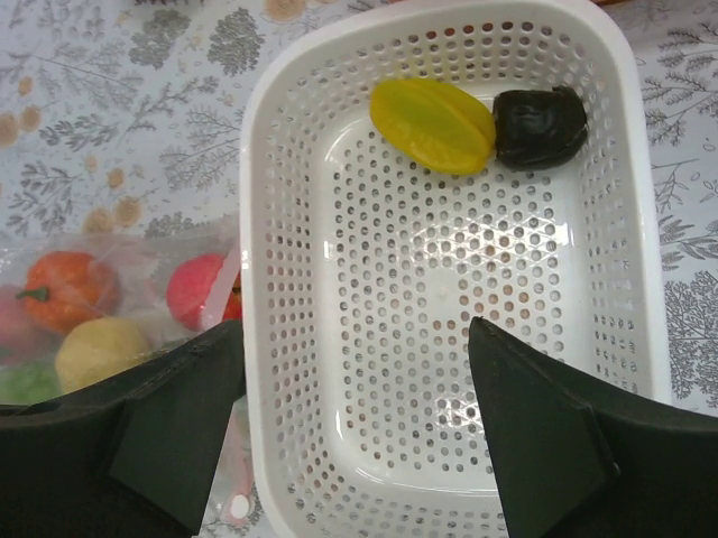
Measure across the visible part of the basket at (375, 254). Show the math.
True span ≈ 24.1 cm
Edge pixels: (242, 277), (658, 260)
Span in the image = √((658 - 242)² + (277 - 260)²) = 416 px
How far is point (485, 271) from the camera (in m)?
0.33
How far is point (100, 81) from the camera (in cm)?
45.2
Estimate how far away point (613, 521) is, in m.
0.07
